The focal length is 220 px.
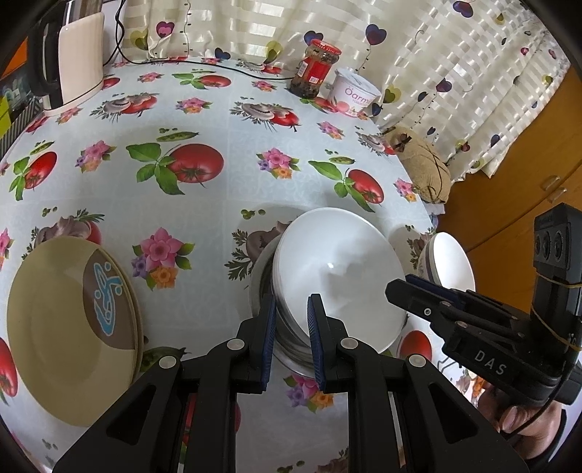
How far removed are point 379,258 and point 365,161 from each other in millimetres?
250

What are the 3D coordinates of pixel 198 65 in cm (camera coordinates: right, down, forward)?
(-20.5, -40.3, 35.3)

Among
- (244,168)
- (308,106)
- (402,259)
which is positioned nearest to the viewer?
(244,168)

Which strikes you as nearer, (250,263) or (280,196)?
(250,263)

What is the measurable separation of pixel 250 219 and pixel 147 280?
0.12m

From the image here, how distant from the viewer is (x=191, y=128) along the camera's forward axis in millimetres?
251

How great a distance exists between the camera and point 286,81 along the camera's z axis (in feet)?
1.40

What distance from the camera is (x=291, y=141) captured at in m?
0.31

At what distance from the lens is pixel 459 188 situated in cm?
77.6

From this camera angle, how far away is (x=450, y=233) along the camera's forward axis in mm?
847

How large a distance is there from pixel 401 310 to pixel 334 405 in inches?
4.24

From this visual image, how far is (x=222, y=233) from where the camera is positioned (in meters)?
0.20

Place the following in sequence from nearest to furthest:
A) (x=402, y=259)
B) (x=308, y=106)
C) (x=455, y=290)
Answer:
(x=455, y=290)
(x=402, y=259)
(x=308, y=106)

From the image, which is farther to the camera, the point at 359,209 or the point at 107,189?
the point at 359,209

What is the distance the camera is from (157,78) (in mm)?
289

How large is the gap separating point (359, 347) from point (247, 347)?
0.04 metres

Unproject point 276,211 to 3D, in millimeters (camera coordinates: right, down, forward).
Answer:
(-14, -35, 237)

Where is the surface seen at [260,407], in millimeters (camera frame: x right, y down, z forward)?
(-23, 133, 146)

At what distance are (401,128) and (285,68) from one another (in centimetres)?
41.7

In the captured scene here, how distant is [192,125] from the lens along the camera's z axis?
0.25 m

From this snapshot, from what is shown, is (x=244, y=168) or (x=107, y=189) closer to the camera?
(x=107, y=189)

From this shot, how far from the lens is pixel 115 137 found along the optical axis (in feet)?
0.66

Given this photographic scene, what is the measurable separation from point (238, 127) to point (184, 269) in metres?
0.22
